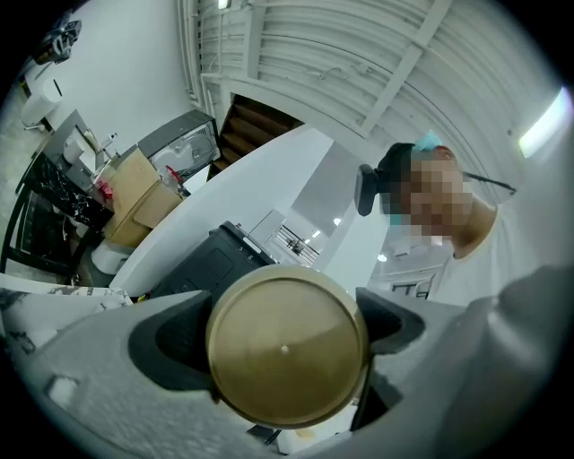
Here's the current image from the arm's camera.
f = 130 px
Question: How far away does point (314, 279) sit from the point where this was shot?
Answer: Approx. 8.4 centimetres

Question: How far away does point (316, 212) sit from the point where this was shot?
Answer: Approx. 435.1 centimetres

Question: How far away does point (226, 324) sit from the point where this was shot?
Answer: Approx. 7.5 centimetres

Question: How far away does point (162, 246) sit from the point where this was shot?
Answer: Approx. 64.6 centimetres

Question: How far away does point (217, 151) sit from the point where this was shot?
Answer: Approx. 154.1 centimetres

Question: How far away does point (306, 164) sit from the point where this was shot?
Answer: Approx. 222.0 centimetres

